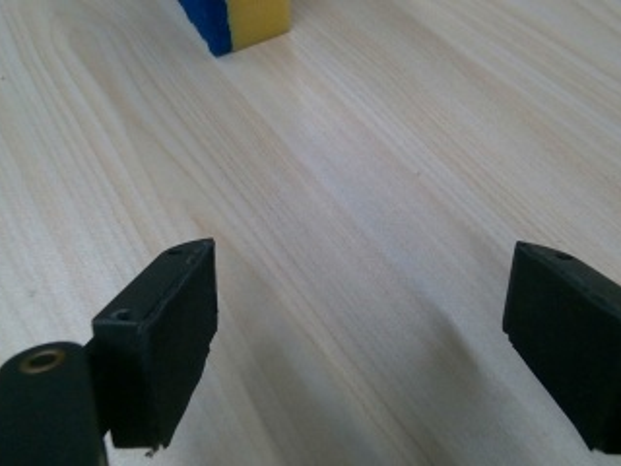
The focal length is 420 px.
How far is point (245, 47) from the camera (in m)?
0.166
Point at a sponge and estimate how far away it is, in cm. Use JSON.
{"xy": [235, 24], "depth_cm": 15.6}
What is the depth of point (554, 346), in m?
0.079
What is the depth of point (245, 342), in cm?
11.8
